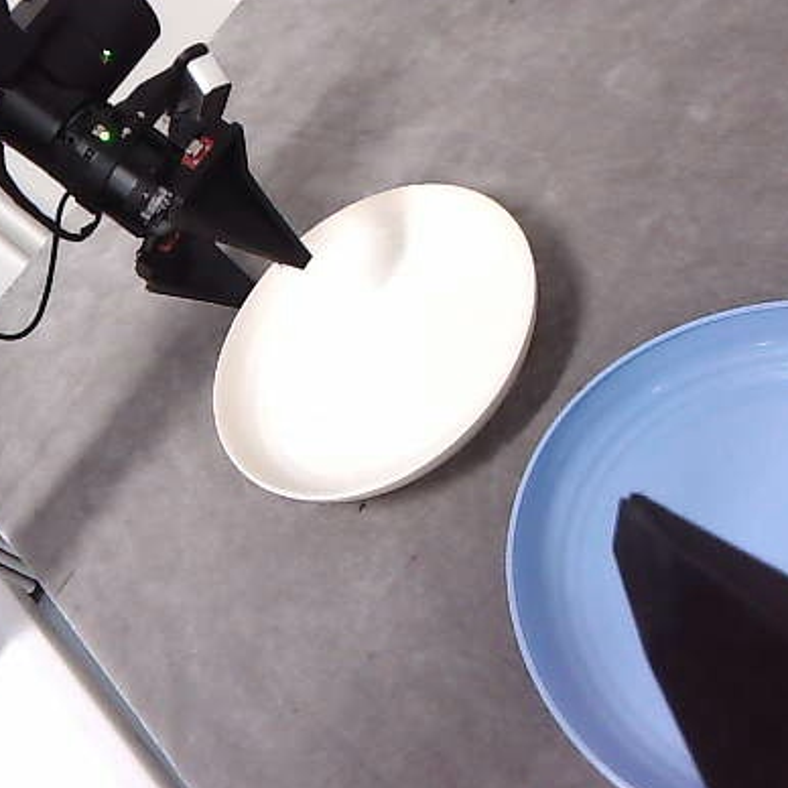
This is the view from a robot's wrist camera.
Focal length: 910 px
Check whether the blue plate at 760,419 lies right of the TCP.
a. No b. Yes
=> b
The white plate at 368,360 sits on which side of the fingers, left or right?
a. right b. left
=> a
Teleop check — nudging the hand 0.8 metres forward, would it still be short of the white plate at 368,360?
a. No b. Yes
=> a
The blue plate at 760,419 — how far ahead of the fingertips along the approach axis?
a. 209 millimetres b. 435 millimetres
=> a
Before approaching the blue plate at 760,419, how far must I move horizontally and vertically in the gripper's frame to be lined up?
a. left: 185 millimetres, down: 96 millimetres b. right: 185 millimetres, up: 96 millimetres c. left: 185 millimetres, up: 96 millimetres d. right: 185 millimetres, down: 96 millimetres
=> d
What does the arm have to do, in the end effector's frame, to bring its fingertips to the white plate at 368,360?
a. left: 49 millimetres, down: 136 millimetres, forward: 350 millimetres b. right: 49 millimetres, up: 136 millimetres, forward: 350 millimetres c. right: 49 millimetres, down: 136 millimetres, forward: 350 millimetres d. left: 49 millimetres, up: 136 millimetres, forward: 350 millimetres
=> c
